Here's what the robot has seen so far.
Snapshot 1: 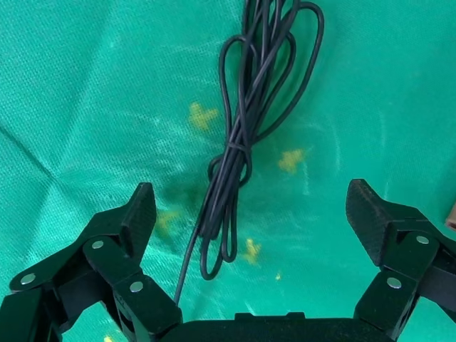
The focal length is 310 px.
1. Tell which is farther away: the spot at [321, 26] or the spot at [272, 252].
The spot at [272, 252].
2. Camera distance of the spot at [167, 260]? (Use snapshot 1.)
175 millimetres.
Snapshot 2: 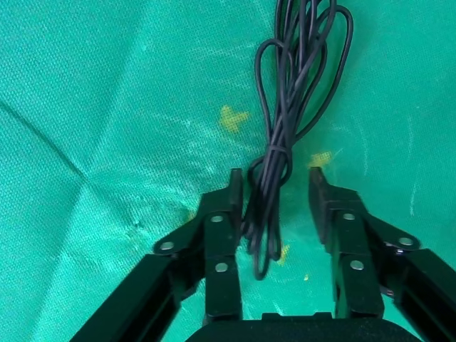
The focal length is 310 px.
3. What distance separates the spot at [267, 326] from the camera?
73 millimetres.
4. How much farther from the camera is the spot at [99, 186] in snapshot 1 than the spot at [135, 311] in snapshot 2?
71 millimetres.
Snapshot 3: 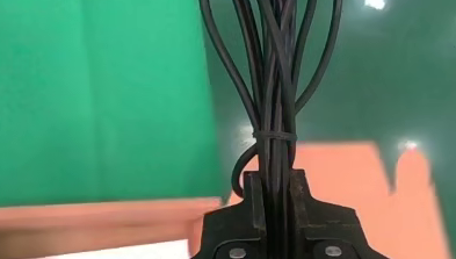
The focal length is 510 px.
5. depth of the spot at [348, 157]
414 millimetres.
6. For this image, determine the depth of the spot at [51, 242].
337 millimetres.
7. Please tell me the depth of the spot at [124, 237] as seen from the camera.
355 millimetres.
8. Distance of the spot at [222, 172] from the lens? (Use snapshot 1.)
156 millimetres.
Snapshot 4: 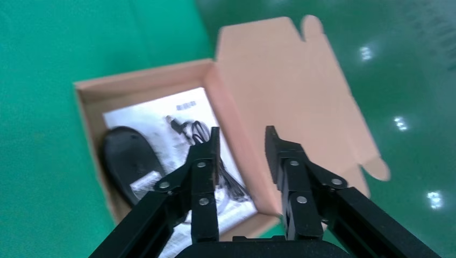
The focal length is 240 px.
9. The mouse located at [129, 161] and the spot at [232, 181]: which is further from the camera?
The spot at [232, 181].
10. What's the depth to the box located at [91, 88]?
265 millimetres.
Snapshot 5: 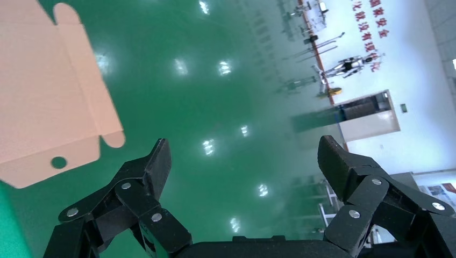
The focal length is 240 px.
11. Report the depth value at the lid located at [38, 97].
381 millimetres.
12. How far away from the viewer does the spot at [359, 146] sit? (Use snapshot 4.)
373 millimetres.
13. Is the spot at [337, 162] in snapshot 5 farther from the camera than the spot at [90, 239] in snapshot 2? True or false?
False.
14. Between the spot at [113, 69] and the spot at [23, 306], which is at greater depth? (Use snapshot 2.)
The spot at [23, 306].
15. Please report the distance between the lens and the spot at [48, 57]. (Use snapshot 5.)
406 millimetres.
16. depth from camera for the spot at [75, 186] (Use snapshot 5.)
405 millimetres.
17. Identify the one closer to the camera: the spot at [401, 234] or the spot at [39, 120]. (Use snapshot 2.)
The spot at [401, 234].
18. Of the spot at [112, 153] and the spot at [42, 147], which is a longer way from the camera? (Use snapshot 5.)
The spot at [112, 153].
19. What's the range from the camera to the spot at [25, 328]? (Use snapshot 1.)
72 millimetres.
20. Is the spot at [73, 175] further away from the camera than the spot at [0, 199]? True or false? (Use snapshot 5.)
True.
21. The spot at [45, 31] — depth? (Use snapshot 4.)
302 millimetres.
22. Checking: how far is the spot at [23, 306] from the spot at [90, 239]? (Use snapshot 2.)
52 millimetres.
